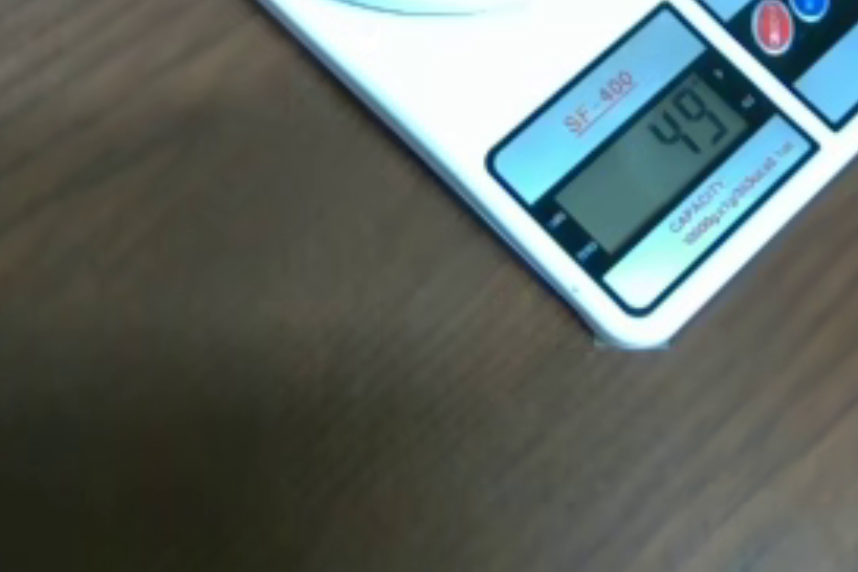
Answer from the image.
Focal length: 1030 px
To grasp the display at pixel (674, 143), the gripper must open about 2 cm.
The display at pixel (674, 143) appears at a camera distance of 25 cm.
